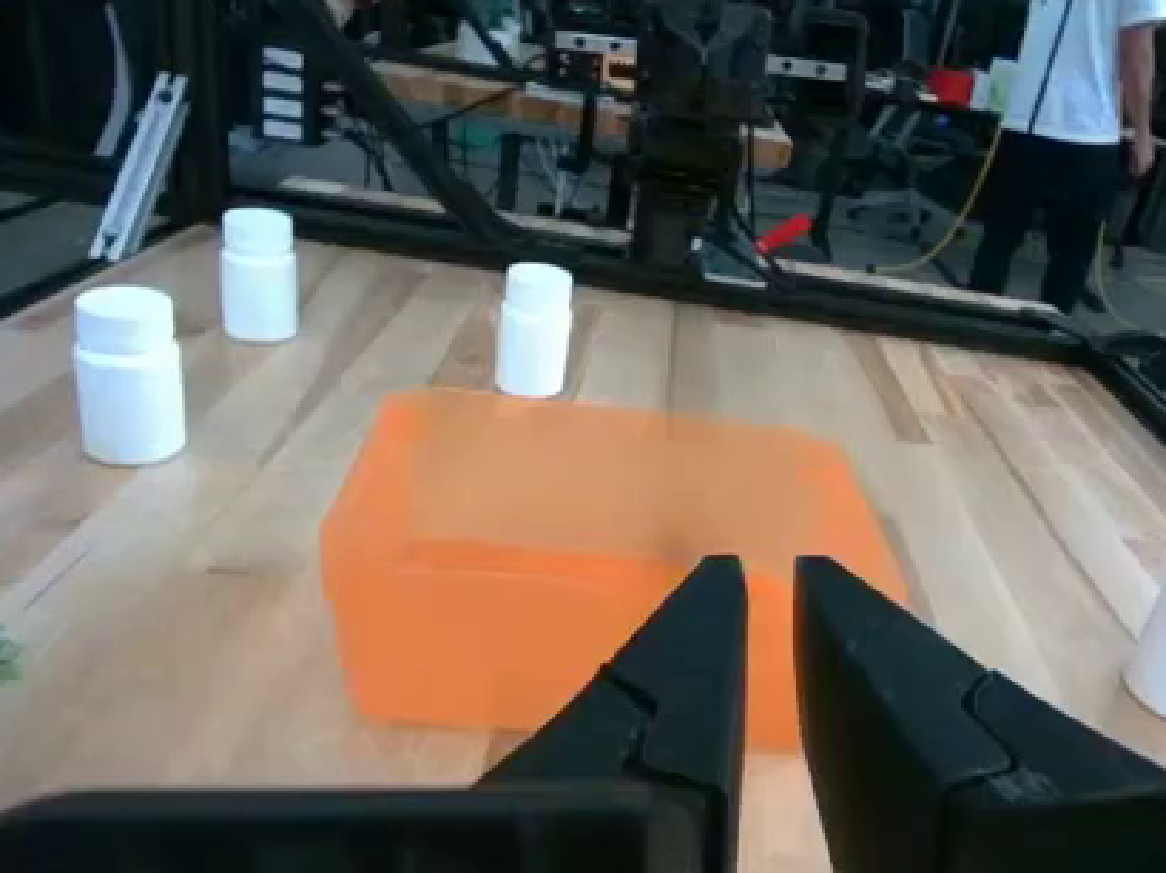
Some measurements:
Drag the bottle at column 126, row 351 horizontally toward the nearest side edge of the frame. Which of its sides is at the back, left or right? Right
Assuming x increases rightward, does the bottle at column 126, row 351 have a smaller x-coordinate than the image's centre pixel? Yes
